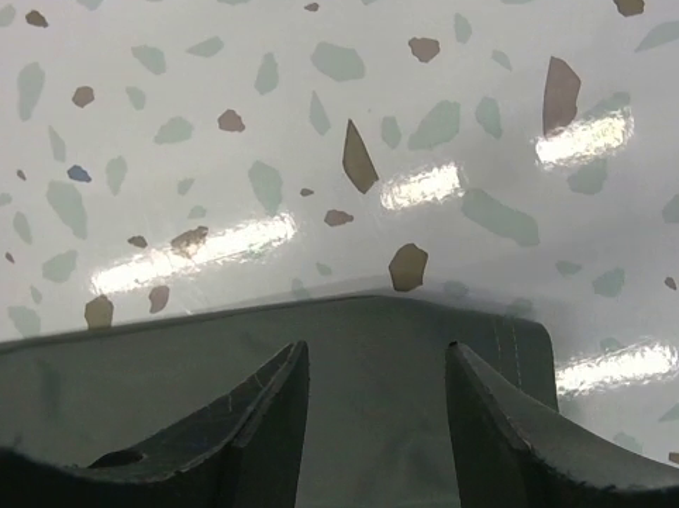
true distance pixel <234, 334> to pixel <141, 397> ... 2.2 inches
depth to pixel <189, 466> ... 2.6 inches
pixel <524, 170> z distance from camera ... 7.7 inches
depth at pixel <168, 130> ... 9.0 inches
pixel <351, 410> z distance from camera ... 8.8 inches
